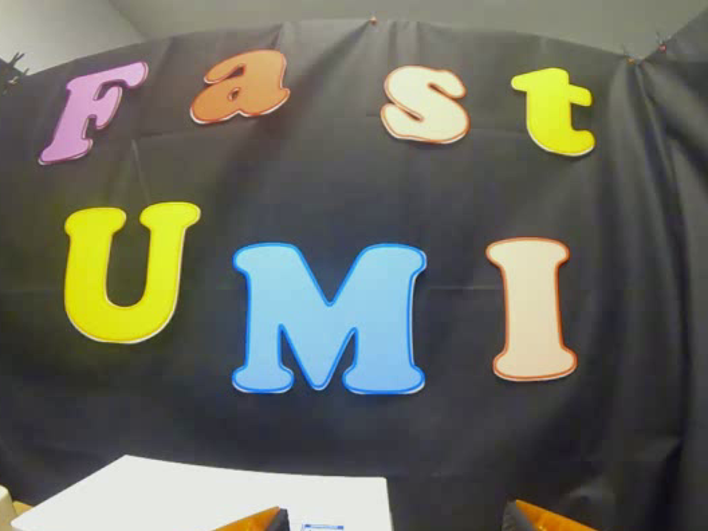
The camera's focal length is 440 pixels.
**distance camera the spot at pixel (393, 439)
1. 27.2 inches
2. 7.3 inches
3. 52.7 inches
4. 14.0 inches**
1

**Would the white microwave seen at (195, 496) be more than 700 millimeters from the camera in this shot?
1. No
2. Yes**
1

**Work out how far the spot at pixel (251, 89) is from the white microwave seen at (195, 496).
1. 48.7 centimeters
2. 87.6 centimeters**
2

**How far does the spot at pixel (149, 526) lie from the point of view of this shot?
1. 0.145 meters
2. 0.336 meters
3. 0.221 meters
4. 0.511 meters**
2

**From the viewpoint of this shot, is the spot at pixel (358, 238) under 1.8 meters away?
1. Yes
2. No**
1

